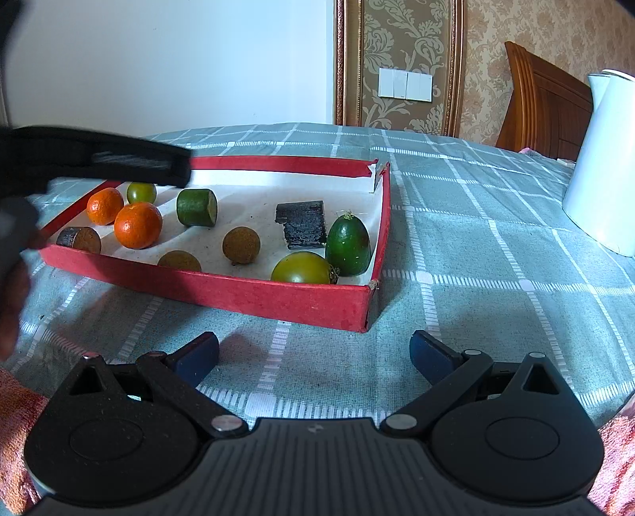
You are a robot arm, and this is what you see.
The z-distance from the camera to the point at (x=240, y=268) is 20.9 centimetres.
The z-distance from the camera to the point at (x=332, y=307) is 15.2 centimetres.
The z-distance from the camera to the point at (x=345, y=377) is 14.1 centimetres.
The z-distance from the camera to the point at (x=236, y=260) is 20.5 centimetres.
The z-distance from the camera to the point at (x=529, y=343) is 14.9 centimetres.
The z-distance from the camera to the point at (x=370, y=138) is 50.4 centimetres.
